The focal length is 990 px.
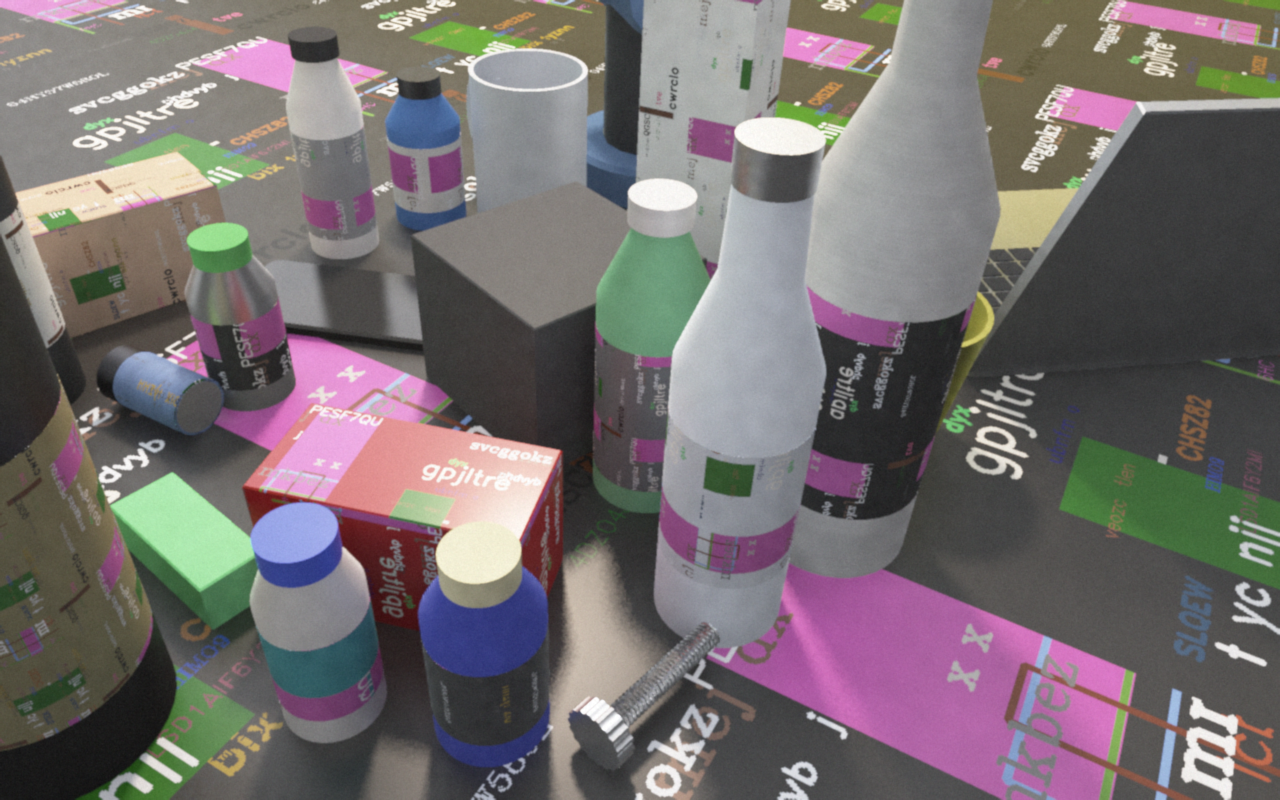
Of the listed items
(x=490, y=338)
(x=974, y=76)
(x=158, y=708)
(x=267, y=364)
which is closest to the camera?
(x=974, y=76)

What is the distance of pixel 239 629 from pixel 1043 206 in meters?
0.660

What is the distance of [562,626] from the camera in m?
0.452

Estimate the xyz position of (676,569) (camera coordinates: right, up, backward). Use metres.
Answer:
(0.016, -0.074, -0.429)

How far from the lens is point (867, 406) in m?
0.417

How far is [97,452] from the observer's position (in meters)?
0.530

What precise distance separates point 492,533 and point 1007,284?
46.7 cm

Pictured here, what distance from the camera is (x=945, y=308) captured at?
39.0cm

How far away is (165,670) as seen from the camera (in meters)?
0.404

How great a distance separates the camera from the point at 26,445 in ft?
0.995

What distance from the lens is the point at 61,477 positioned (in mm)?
321

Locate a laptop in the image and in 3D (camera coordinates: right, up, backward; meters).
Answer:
(1145, 249), at (0.270, 0.080, -0.526)

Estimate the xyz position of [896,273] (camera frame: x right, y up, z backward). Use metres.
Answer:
(0.098, 0.048, -0.377)

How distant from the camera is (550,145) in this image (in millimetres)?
685

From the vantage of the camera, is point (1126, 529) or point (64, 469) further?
point (1126, 529)

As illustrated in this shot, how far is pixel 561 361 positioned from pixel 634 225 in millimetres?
92

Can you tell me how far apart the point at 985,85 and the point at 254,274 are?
0.801 m

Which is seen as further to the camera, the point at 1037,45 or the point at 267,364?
the point at 1037,45
